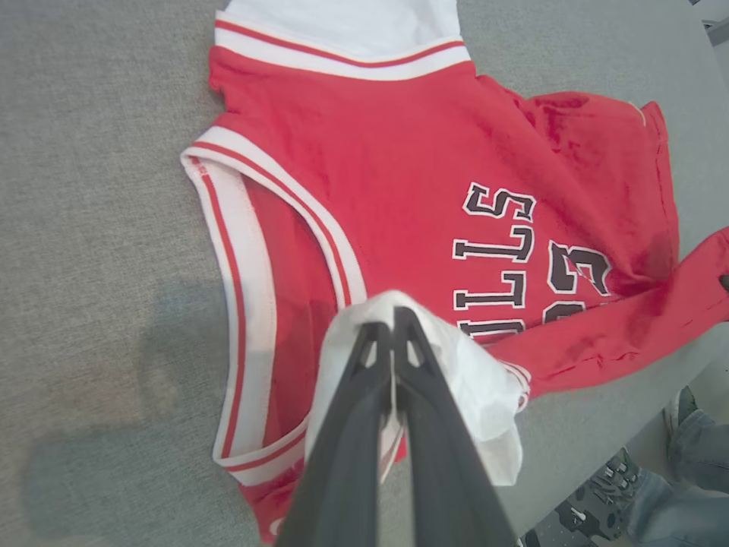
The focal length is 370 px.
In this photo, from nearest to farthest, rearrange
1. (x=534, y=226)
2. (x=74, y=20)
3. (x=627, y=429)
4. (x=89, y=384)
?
(x=89, y=384) < (x=74, y=20) < (x=534, y=226) < (x=627, y=429)

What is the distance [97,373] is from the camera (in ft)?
0.537

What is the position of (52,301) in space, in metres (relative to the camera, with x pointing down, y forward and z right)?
(0.012, 0.161, -0.128)

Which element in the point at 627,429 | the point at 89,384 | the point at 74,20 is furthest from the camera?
the point at 627,429

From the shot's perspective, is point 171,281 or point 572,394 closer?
point 171,281

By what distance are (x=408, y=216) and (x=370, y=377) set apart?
16.2 cm

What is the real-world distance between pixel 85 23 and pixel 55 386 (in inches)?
6.64

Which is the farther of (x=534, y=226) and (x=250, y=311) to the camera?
(x=534, y=226)

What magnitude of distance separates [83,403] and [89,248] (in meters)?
0.065

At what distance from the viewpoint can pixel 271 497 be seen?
179mm

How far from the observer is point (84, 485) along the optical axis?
0.156 metres

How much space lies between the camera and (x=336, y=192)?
0.210m

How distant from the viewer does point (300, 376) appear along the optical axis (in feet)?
0.635

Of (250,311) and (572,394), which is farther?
(572,394)

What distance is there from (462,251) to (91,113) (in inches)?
8.22

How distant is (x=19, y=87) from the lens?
0.560 ft

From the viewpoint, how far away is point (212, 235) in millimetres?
188

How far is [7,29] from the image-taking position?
174 millimetres

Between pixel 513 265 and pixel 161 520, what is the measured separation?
0.251 m

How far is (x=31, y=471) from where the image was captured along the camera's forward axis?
0.150 metres

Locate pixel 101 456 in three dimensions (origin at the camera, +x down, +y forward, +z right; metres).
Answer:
(0.077, 0.160, -0.111)

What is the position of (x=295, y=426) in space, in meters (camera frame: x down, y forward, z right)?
(0.078, 0.191, -0.035)

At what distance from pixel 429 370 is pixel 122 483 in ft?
0.521
